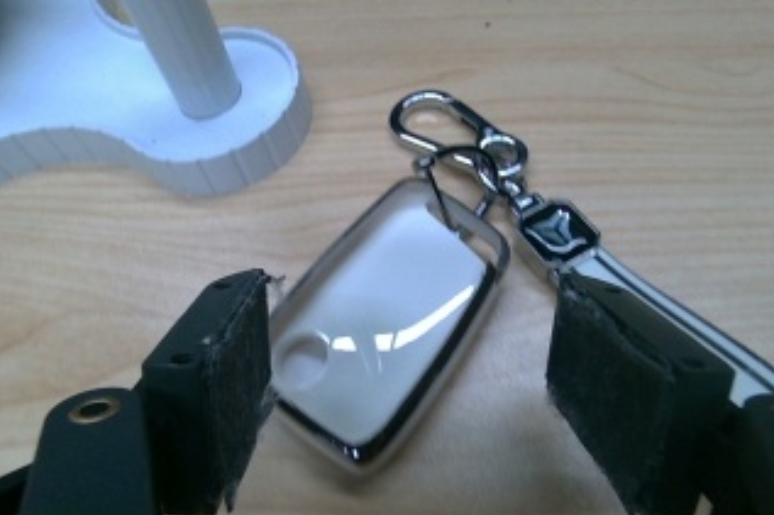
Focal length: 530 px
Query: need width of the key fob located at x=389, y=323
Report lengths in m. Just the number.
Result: 0.042
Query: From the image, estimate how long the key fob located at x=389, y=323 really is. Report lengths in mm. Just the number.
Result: 66
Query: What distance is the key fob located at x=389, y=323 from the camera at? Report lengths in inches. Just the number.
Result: 4.7
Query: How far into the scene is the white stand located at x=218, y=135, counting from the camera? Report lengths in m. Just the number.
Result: 0.155
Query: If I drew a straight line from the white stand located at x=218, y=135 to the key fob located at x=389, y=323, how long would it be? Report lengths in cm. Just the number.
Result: 8.0
